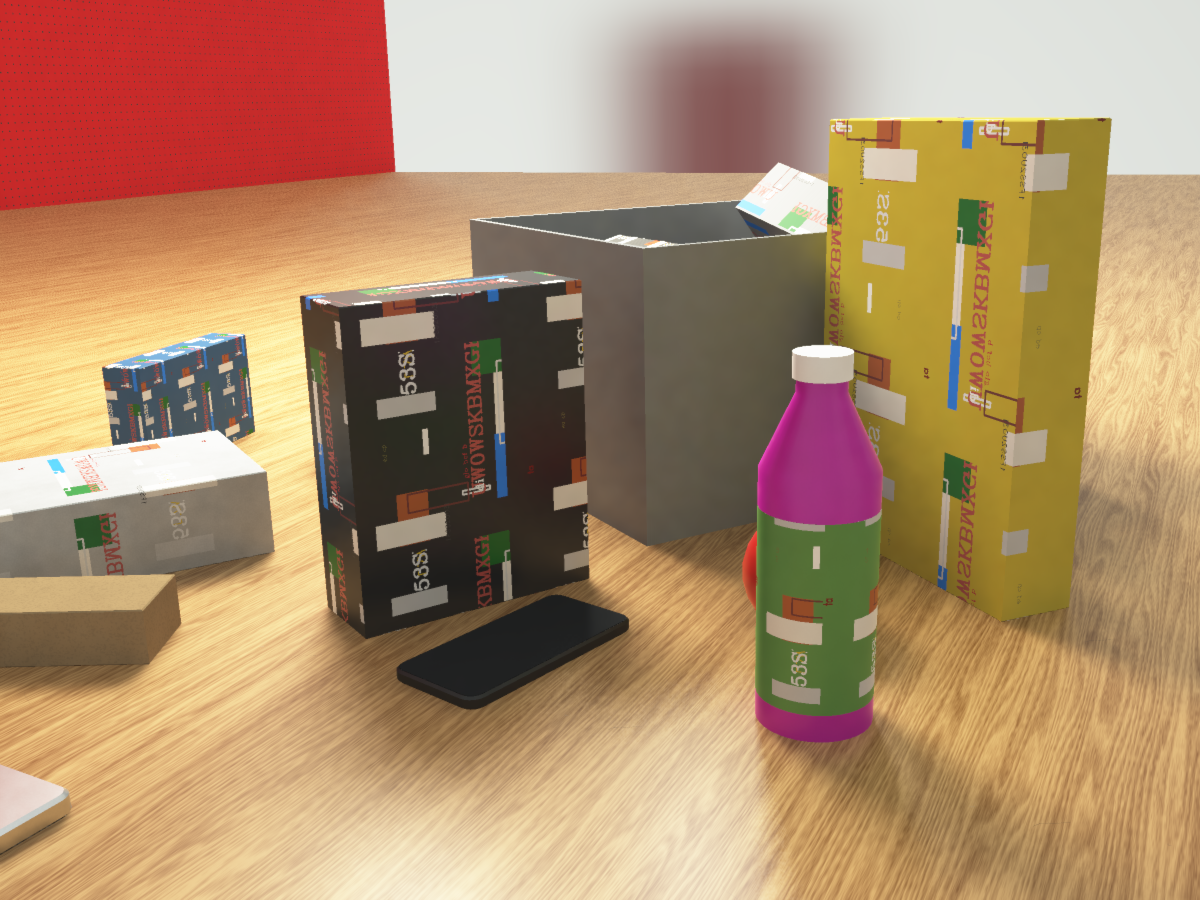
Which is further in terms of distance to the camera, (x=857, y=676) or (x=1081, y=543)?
(x=1081, y=543)

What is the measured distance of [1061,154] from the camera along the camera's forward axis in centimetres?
69.1

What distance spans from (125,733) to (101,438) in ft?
2.20

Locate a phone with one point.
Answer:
(511, 651)

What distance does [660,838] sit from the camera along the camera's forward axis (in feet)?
1.79

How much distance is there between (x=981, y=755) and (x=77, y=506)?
60.2 cm

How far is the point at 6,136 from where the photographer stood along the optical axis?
436.0cm

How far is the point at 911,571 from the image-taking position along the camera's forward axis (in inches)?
33.26

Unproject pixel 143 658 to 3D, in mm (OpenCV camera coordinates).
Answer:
(-273, 125, 731)

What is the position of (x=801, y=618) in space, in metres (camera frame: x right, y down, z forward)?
(0.101, 0.084, 0.609)

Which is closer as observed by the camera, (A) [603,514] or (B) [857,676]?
(B) [857,676]

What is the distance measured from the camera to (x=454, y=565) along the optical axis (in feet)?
2.57

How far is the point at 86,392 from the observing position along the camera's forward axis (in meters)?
1.46

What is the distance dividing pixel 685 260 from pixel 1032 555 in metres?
0.31

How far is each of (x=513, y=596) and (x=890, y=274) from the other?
1.096ft

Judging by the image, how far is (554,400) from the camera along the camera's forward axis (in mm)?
799

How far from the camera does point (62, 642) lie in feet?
2.39

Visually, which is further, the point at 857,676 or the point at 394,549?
the point at 394,549
